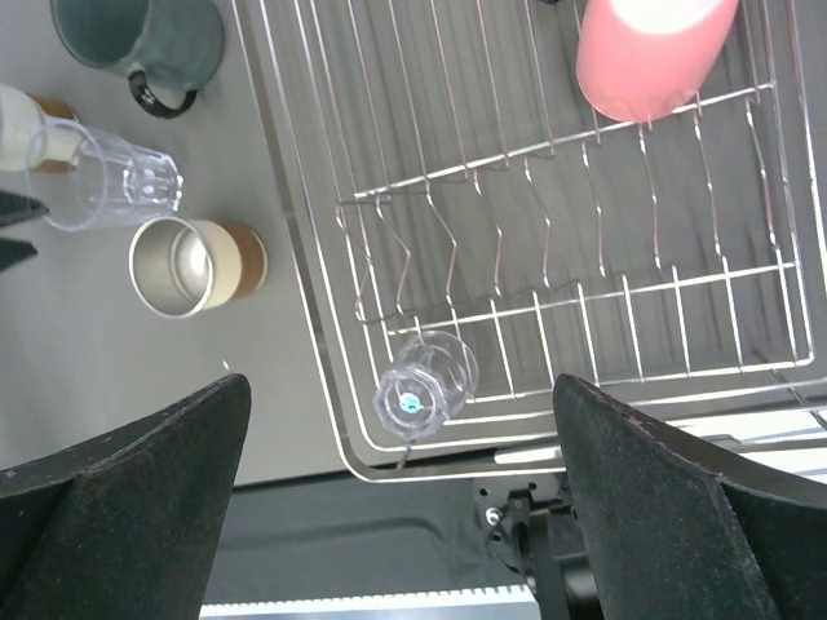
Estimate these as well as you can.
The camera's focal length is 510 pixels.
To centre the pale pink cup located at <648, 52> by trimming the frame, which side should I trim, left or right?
left
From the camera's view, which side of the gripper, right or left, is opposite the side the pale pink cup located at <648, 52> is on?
left
